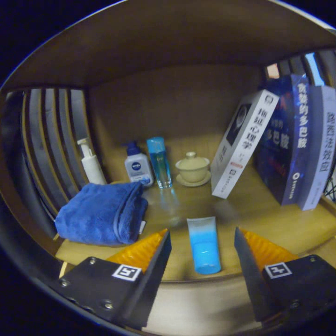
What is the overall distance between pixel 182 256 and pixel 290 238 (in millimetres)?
163

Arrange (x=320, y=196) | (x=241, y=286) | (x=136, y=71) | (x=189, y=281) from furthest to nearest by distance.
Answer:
1. (x=136, y=71)
2. (x=320, y=196)
3. (x=189, y=281)
4. (x=241, y=286)

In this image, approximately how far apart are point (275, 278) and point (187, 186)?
1.094 ft

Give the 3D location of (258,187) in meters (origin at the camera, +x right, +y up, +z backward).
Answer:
(0.202, -0.049, -0.300)

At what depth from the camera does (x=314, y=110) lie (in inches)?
5.19

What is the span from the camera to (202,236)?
7.29 inches

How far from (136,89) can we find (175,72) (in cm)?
11.7

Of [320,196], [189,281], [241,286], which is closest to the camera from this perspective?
[241,286]

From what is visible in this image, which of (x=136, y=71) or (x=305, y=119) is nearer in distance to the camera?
(x=305, y=119)

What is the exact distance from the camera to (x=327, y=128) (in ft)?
0.387

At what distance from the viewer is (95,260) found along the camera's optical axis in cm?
7.3

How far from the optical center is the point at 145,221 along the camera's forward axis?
27.5 centimetres

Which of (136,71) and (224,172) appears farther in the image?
(136,71)

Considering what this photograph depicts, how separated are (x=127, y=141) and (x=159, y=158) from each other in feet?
0.476

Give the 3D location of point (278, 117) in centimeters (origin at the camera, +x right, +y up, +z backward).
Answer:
(19.0, 10.9, -20.9)

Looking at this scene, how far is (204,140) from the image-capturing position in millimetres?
416

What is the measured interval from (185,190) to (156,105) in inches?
10.67

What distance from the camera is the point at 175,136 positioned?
420mm

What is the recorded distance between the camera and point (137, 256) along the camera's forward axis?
9.1 centimetres

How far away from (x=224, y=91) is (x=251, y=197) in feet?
1.070

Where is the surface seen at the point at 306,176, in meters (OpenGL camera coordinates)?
(0.224, -0.014, -0.176)

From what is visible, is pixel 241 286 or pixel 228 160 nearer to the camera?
pixel 241 286

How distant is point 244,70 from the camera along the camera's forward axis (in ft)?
1.033
